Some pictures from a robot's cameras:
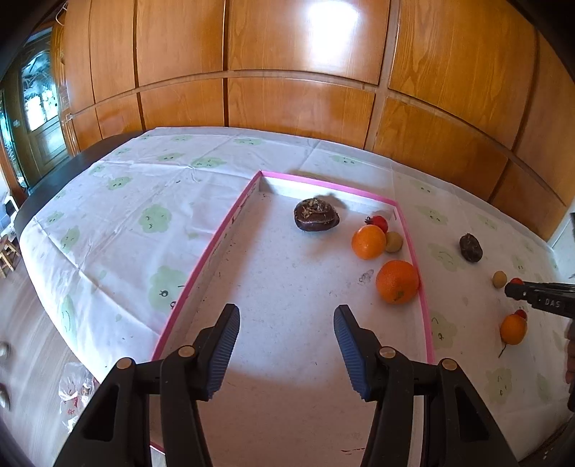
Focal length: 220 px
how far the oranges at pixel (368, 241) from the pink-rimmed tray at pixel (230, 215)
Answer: about 137 millimeters
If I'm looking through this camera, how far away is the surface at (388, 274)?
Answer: about 172 millimeters
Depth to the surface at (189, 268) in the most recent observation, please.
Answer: about 198 millimeters
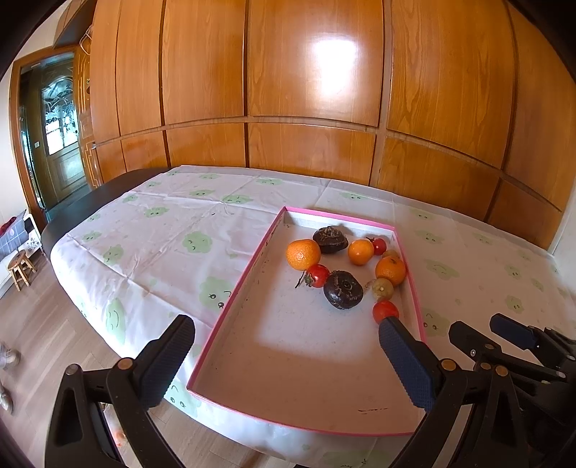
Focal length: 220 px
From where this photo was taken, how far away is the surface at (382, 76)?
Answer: about 376 millimeters
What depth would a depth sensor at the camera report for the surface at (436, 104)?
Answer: about 358 millimeters
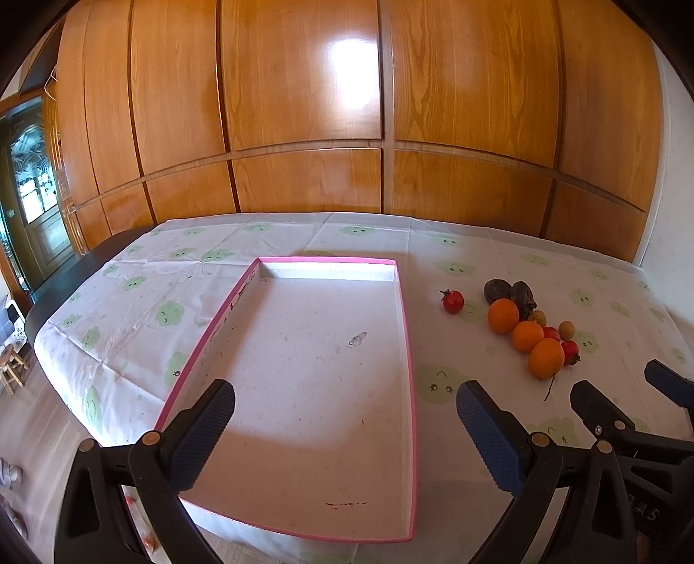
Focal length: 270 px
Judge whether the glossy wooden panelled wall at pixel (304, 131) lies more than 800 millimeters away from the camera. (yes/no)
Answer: no
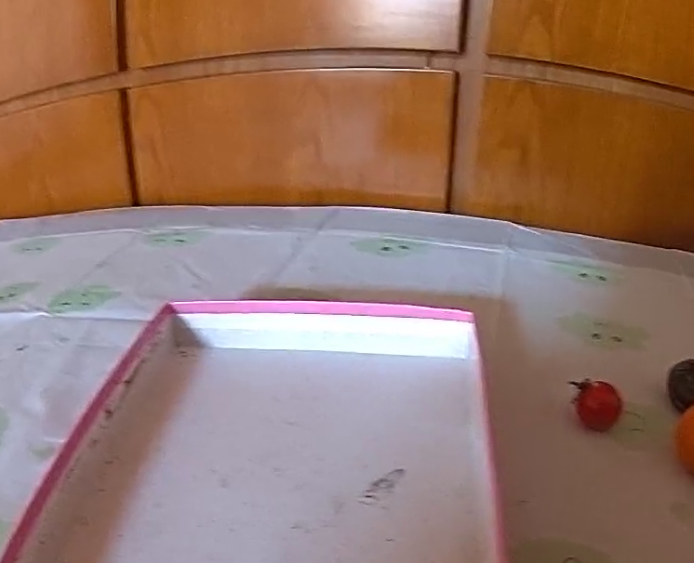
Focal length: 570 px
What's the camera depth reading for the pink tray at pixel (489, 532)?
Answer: about 194 millimeters
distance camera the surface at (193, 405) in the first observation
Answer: about 52 millimeters
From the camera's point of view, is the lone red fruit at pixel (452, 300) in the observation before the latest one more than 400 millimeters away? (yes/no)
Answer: no
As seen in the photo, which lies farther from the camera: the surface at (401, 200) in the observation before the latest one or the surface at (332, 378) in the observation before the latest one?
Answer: the surface at (401, 200) in the observation before the latest one
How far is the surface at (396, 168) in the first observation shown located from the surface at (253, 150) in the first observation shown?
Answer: about 297 millimeters
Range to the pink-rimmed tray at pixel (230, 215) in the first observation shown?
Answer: about 210 millimeters
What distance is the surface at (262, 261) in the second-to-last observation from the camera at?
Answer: about 345 millimeters
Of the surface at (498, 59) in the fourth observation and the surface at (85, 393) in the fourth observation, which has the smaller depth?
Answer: the surface at (85, 393) in the fourth observation
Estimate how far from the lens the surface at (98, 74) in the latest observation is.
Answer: about 608 millimeters
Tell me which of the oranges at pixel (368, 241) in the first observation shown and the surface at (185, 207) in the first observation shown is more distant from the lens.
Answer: the surface at (185, 207) in the first observation shown
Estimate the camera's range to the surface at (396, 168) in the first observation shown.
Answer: about 403 millimeters
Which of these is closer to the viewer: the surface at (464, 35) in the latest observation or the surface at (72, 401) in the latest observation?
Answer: the surface at (72, 401) in the latest observation
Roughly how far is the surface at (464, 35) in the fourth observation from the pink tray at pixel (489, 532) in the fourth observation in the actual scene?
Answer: about 463 millimeters
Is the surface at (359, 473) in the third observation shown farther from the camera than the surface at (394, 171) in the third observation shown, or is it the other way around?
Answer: the surface at (394, 171) in the third observation shown
